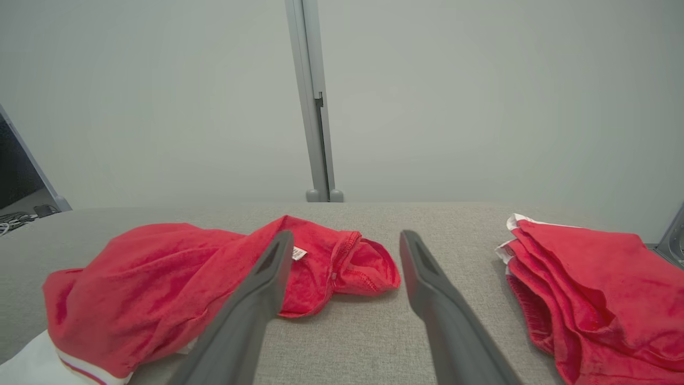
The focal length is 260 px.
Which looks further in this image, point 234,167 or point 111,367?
point 234,167

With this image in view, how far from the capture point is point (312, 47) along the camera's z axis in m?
0.612

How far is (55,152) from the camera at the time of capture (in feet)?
2.831

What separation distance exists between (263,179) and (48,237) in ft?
1.570

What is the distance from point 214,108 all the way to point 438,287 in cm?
79.8

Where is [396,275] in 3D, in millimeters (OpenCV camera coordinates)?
(59, 65, 265)

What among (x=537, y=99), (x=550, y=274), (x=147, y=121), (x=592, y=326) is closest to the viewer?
(x=592, y=326)

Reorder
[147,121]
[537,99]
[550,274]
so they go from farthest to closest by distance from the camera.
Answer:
[147,121] > [537,99] > [550,274]

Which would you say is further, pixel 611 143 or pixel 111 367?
pixel 611 143

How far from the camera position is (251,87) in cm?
67.6

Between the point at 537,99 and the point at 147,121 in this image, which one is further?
the point at 147,121

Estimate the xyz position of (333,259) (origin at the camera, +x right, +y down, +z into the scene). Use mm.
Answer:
(-5, 42, 230)

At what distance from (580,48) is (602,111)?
155mm

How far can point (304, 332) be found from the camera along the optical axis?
228 mm

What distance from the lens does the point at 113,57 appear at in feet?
2.242

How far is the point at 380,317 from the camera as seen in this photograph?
0.235 m

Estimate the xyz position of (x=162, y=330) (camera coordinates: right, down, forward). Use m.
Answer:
(-0.127, 0.086, 0.187)

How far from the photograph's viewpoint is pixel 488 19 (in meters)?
0.525

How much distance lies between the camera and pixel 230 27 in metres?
0.614

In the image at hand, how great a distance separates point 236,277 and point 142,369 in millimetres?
104

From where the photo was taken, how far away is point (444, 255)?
0.303m

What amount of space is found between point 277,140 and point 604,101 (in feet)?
2.590

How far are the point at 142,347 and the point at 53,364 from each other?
0.118 metres
